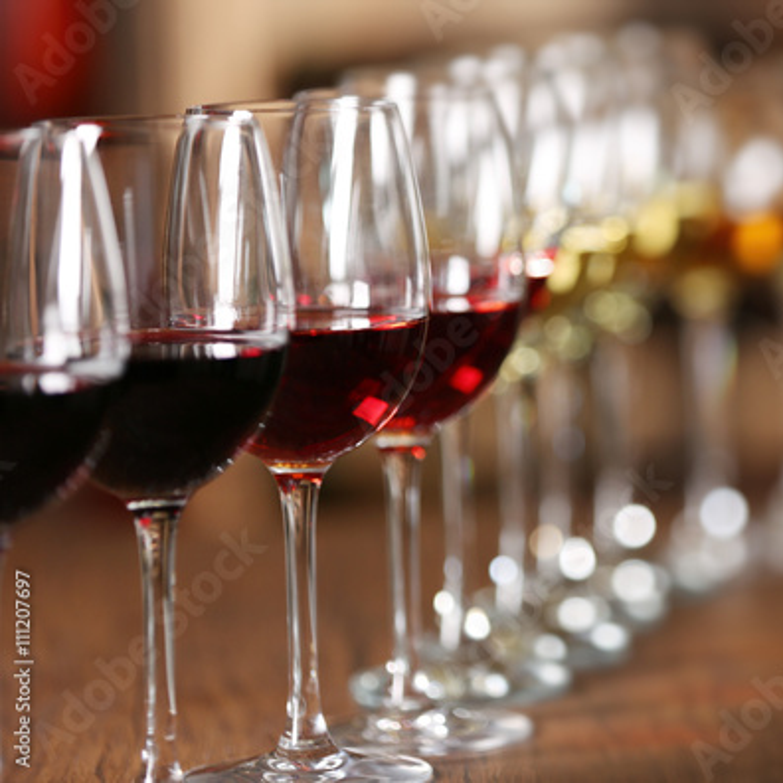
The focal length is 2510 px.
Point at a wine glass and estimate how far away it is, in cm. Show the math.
Location: (335, 374)
Endpoints: (305, 778), (358, 101)
Span in pixels = √((358 − 305)² + (778 − 101)²) = 679 px
Actual span ≈ 20.4 cm
Distance from the camera = focal length × actual span ÷ span in pixels = 2510 × 20.4 ÷ 679 = 75.4 cm
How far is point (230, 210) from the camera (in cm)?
71.2
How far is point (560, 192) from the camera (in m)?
1.001
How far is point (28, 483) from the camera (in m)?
0.663
